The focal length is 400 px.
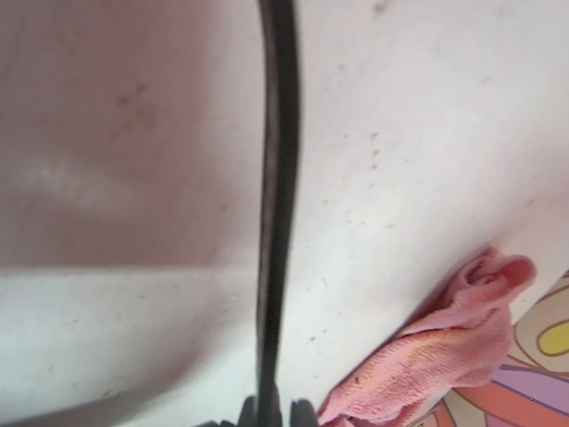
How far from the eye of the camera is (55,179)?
0.07 metres

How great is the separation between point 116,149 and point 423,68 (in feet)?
0.24

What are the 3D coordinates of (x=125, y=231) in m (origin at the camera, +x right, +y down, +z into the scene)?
(-0.032, 0.003, 0.080)

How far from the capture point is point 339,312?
0.17 metres

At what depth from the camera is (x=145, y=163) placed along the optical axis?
7.3 centimetres

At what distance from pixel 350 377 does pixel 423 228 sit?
0.389 ft

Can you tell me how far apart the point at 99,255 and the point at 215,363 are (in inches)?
2.81

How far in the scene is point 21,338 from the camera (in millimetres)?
82

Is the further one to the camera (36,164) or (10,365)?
(10,365)

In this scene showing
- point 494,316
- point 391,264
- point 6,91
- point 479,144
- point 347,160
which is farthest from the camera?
point 494,316

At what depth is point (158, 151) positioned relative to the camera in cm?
7.3

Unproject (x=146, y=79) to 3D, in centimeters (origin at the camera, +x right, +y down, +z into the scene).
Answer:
(-2.2, -2.0, 6.3)

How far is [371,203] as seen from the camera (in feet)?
0.42

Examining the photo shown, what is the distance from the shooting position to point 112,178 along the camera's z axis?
2.78 inches

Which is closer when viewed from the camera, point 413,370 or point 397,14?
point 397,14

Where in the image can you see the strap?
[274, 121]

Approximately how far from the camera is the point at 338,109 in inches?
3.59

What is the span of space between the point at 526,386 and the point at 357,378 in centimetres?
43.6
